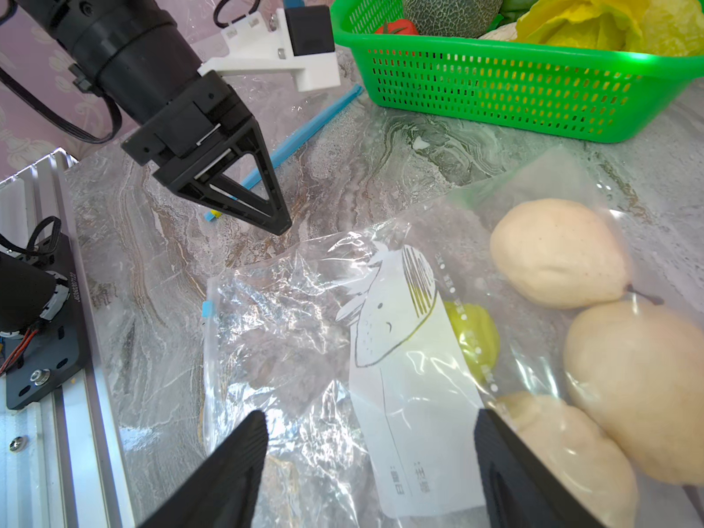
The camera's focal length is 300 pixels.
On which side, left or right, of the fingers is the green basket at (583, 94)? right
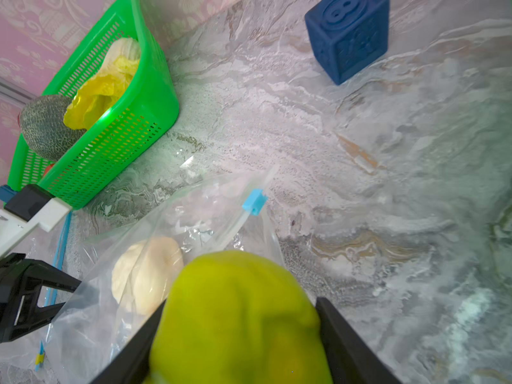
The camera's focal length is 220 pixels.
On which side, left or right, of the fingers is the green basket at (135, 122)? left
